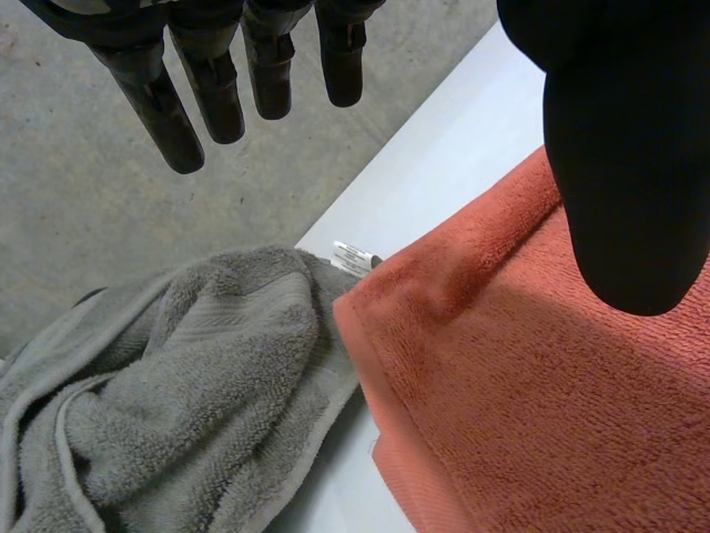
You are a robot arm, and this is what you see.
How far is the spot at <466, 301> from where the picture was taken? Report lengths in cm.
Its depth is about 24.4 centimetres.
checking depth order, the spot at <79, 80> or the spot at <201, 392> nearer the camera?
Pretty sure it's the spot at <201, 392>.
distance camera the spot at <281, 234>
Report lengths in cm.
It's about 64.2 centimetres away.
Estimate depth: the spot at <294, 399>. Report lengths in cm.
Depth: 24.4 centimetres.
